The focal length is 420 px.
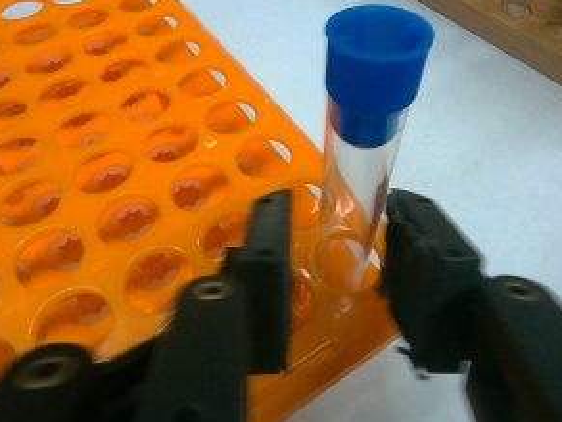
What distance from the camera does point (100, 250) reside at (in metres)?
0.117

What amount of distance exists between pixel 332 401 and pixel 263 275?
3.33 inches

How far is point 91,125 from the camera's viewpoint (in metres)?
0.147

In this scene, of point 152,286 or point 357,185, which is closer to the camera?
point 357,185

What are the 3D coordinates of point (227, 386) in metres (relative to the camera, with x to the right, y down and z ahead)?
(-0.006, 0.021, 0.050)

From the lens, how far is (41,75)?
0.163 meters

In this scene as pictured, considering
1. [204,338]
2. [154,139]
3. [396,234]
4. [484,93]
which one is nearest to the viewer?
[204,338]

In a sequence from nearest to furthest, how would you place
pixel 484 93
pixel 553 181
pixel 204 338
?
pixel 204 338, pixel 553 181, pixel 484 93

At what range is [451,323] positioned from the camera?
2.82 inches

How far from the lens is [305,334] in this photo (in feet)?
0.292

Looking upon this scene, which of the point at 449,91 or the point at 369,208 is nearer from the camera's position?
the point at 369,208

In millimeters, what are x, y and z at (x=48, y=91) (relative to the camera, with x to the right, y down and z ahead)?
(-86, -45, 159)

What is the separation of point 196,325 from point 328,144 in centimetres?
3.5

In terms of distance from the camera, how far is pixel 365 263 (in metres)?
0.091

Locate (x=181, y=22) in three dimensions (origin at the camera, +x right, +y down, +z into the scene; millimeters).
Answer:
(-43, -81, 181)

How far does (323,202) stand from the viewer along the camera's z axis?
3.27 inches

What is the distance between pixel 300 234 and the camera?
0.338 ft

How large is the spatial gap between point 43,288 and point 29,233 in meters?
0.019

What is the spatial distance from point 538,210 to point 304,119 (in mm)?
117

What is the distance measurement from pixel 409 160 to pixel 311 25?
0.121m

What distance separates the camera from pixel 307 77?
23.3 centimetres

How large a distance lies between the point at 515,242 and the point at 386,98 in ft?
0.471

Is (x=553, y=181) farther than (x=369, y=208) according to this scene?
Yes
